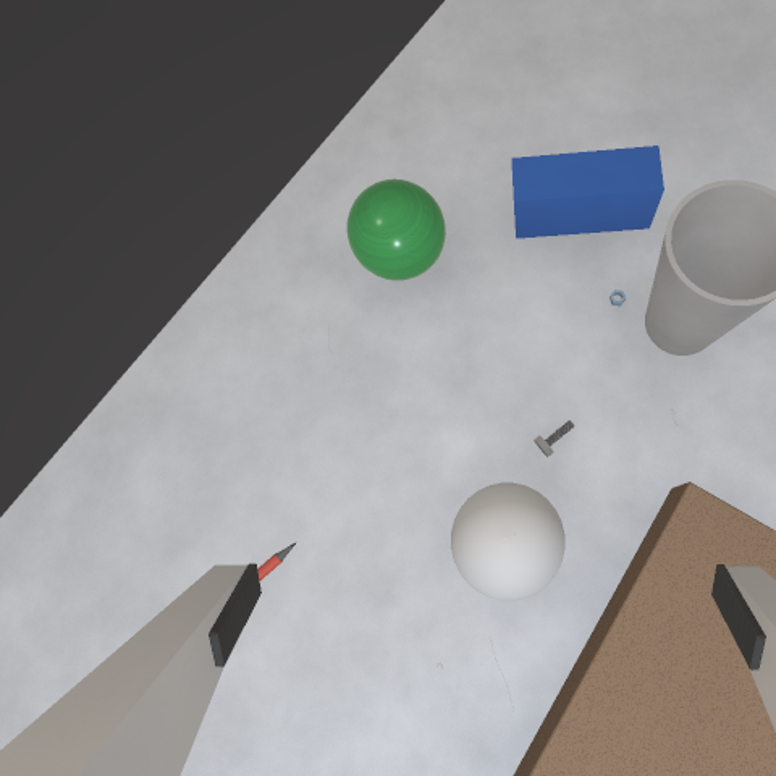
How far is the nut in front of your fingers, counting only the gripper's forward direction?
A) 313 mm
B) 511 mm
A)
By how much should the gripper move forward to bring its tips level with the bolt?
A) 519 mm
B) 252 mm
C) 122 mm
B)
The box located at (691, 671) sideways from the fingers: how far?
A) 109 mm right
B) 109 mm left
A)
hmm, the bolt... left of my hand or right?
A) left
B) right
B)
